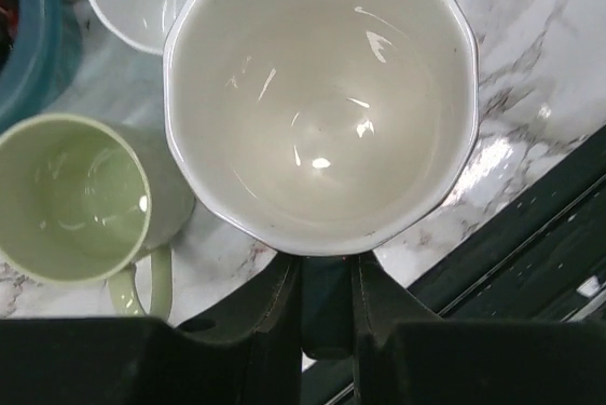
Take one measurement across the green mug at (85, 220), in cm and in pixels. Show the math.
Real size: about 8.4 cm
Edges: (72, 281), (107, 124)
Apparent size = sqrt((107 - 72)^2 + (281 - 124)^2) = 161 px
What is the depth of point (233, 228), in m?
0.304
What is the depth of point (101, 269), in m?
0.227
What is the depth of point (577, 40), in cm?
30.6
